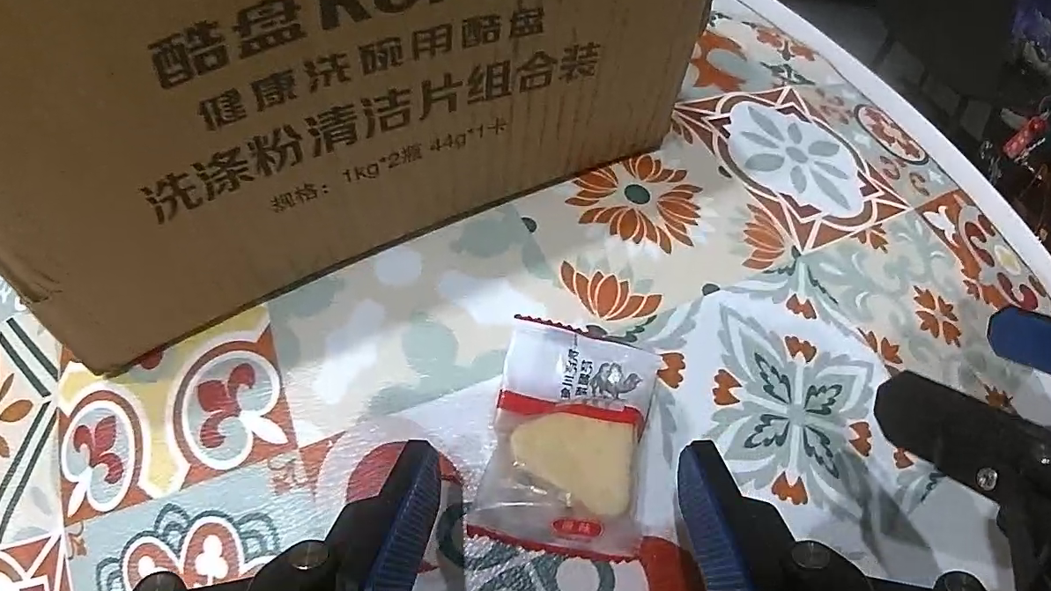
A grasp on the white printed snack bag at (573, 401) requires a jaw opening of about 37 millimeters.
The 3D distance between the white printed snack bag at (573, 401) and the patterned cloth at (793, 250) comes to 111 millimeters.
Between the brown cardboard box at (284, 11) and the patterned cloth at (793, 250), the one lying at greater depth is the patterned cloth.
